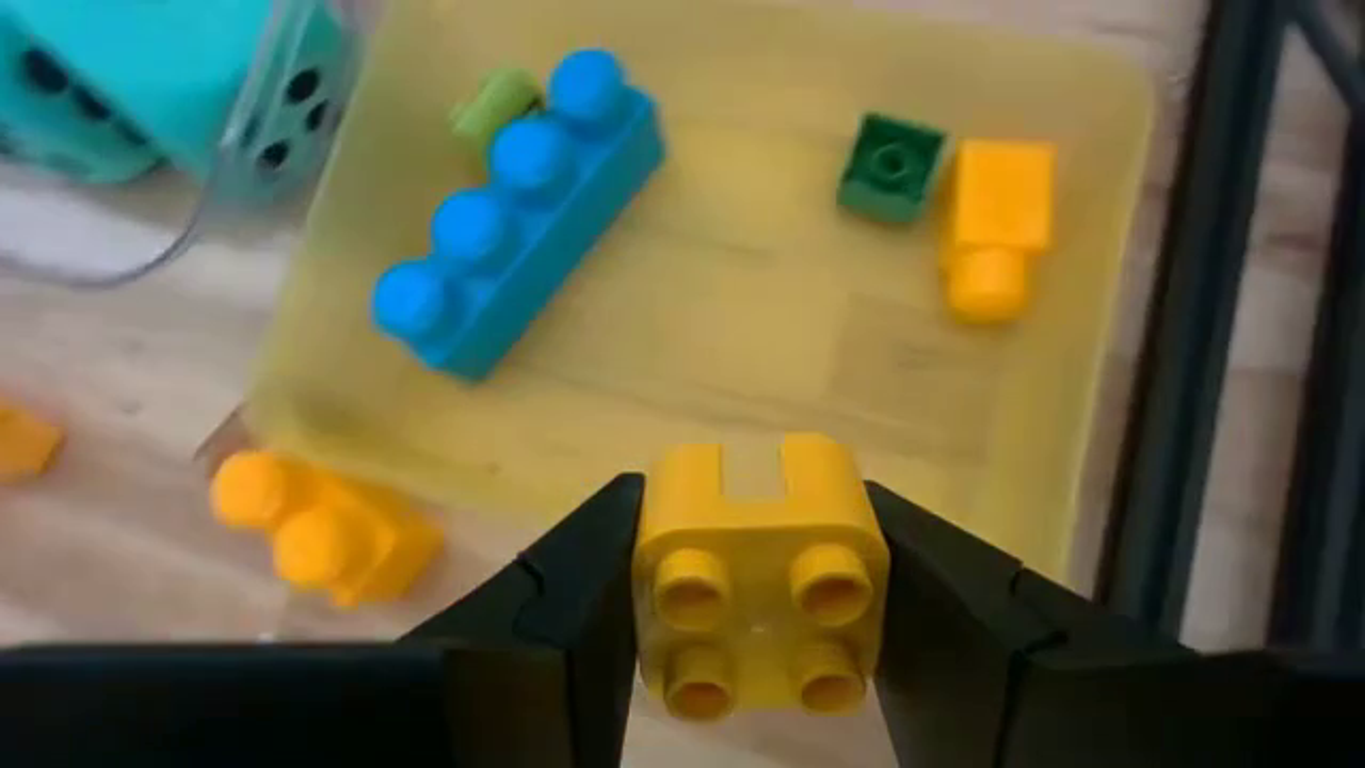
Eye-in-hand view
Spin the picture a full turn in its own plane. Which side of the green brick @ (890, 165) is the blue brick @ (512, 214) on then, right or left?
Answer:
left
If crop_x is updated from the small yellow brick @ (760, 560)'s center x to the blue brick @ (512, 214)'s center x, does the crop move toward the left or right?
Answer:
left
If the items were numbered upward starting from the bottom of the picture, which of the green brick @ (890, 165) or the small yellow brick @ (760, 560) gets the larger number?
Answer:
the green brick
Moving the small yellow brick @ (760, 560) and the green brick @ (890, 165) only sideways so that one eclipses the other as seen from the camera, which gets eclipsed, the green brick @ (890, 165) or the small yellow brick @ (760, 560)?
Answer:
the green brick
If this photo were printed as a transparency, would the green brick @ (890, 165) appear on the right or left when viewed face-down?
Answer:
left
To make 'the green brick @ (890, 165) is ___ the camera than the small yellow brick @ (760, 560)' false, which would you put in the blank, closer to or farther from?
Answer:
closer to
